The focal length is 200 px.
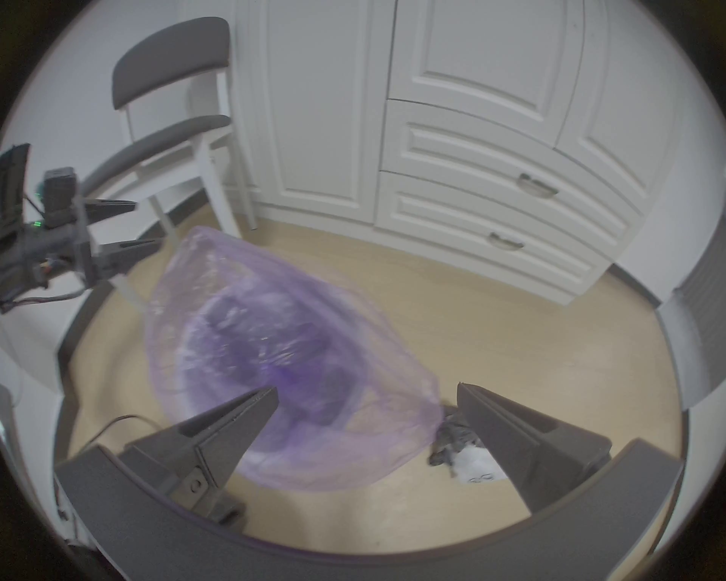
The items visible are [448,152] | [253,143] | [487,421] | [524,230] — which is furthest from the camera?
[253,143]

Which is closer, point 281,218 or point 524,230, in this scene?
point 524,230

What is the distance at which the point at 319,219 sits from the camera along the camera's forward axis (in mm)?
677

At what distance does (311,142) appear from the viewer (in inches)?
18.12

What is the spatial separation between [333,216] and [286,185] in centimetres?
19.6

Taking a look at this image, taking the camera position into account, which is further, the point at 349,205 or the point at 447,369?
the point at 349,205

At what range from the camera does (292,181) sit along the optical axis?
577 mm

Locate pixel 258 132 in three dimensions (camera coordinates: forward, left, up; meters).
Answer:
(0.463, 0.329, 0.495)

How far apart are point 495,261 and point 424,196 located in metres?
0.313

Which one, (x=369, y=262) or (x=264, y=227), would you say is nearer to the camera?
(x=369, y=262)

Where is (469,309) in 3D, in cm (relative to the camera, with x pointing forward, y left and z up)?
(52.9, -31.2, -5.3)

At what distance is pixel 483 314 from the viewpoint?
1.702 ft

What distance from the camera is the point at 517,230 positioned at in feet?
1.465

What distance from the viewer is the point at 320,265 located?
0.605 meters

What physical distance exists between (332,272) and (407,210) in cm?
28.7

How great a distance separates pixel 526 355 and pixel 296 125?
0.909m

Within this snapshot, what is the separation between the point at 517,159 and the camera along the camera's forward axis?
322 millimetres

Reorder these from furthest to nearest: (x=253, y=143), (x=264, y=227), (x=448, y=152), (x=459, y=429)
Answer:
(x=264, y=227), (x=253, y=143), (x=448, y=152), (x=459, y=429)

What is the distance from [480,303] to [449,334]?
16.8 cm

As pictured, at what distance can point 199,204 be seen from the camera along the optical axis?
2.705 ft

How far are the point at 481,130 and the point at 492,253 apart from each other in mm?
350

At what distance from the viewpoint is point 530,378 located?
0.395m

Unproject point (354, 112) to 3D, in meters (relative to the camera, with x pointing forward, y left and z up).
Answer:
(0.371, 0.020, 0.430)
